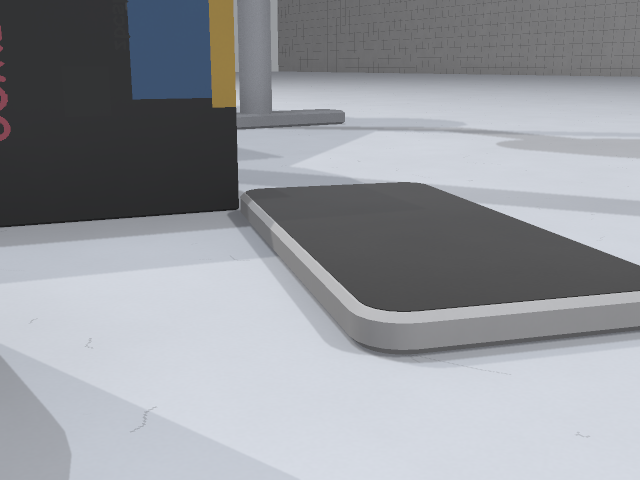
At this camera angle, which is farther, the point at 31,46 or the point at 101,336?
the point at 31,46

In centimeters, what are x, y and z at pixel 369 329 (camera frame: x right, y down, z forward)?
(0.9, 1.6, 13.8)

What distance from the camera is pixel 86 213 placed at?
0.839 feet

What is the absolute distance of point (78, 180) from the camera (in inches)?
9.94

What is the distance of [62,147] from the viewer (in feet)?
0.815

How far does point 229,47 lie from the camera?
0.262 metres

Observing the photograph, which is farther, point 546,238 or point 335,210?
point 335,210

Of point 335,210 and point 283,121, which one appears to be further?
point 283,121

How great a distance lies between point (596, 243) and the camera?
223 millimetres

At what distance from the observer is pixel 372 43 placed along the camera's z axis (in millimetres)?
4272

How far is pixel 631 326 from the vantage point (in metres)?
0.148

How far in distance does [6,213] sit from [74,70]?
0.051m

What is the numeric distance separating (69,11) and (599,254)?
0.576 feet

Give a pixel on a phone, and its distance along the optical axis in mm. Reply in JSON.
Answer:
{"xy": [440, 268], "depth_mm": 165}

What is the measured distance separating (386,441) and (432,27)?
3.919 m

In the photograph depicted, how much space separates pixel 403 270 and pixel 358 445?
0.063 metres

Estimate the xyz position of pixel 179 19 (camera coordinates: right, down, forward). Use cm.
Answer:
(-4.7, -7.4, 25.4)

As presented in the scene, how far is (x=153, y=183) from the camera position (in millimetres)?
262
